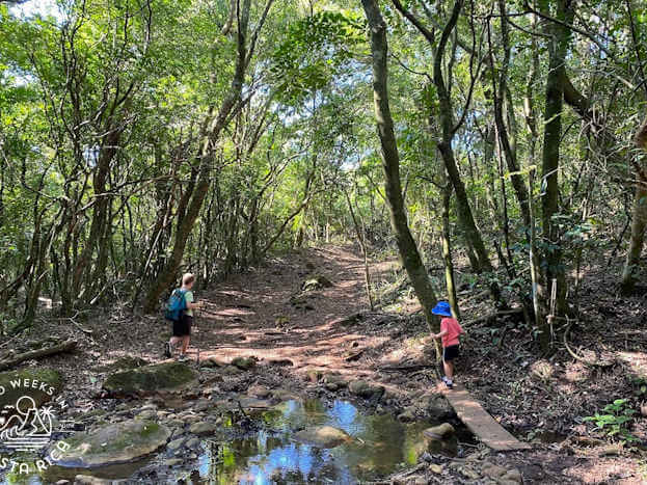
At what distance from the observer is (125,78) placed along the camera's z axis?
895 cm

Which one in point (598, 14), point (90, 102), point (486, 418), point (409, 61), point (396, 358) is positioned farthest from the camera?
point (409, 61)

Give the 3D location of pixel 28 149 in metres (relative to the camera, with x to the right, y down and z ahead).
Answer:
(-7.83, -2.48, 11.18)

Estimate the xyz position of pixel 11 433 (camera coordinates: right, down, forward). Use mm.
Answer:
(-3771, 2313, 5098)

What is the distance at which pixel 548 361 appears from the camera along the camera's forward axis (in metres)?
6.47

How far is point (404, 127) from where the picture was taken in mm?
12103

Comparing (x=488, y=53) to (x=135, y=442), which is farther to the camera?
(x=488, y=53)

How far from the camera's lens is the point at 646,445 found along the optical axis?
468 cm

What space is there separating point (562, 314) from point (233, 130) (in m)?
14.2

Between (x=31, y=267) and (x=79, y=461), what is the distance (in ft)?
24.7

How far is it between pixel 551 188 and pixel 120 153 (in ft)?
34.8

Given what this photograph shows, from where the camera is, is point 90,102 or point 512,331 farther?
point 90,102

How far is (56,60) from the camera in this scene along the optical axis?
9.37 metres

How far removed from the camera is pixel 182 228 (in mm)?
11424

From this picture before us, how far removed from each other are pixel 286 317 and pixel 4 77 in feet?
34.4

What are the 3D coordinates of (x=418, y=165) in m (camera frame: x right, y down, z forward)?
(2.78, -2.26, 12.17)

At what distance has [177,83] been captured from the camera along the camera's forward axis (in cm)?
1050

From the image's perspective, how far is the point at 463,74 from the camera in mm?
11950

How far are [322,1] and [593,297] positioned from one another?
46.4ft

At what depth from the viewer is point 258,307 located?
1546 cm

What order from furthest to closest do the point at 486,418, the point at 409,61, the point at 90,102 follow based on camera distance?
the point at 409,61 > the point at 90,102 > the point at 486,418

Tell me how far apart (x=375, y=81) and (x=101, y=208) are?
8.34 m

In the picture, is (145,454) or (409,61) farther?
(409,61)
